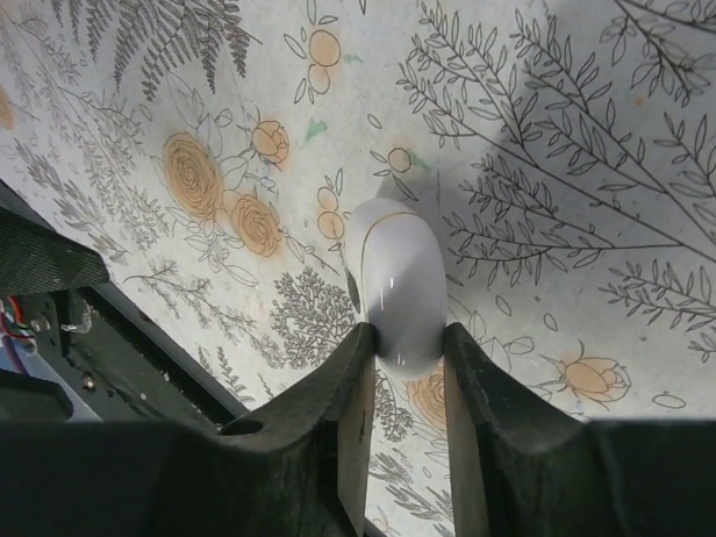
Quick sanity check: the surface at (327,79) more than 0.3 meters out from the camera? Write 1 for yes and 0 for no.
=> 0
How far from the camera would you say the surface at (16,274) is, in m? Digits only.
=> 0.181
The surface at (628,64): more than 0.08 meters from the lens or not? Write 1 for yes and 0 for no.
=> 1
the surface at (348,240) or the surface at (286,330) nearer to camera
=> surface at (348,240)
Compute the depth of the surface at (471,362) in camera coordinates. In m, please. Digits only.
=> 0.106
